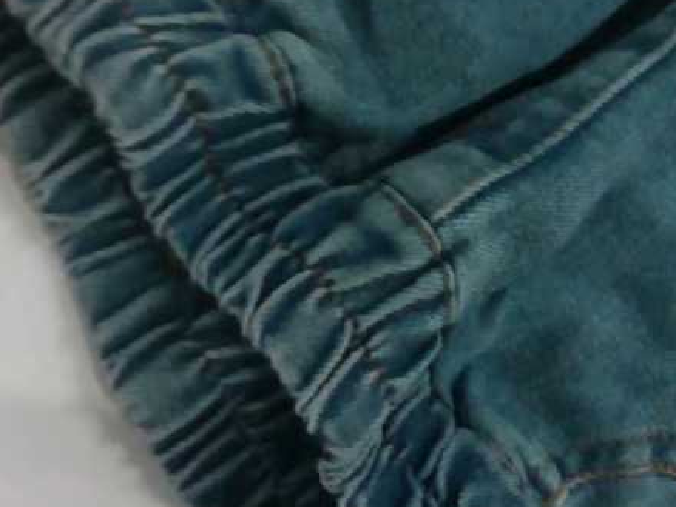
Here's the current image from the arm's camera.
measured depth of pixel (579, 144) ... 22.5 centimeters
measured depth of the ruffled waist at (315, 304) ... 18.7 centimeters
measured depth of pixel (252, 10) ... 20.7 centimeters
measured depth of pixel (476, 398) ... 22.1 centimeters
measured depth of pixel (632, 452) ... 23.5 centimeters
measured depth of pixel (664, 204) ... 25.9 centimeters
